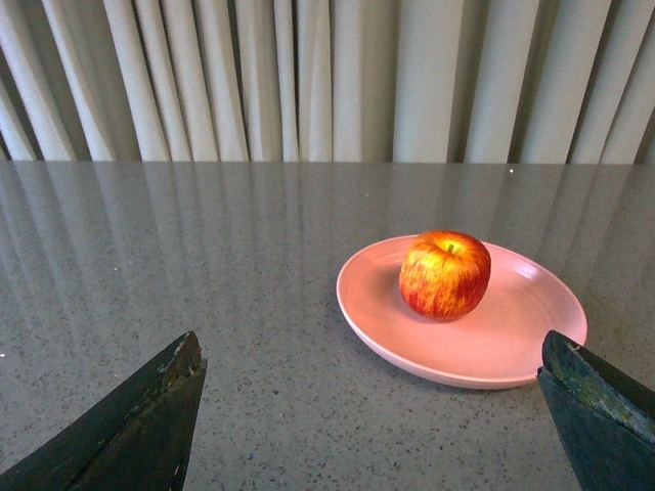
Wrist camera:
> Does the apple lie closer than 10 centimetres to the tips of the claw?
no
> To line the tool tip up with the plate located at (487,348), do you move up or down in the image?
down
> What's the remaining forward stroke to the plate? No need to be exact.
roughly 16 centimetres
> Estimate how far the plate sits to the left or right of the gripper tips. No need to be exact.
right: 11 centimetres
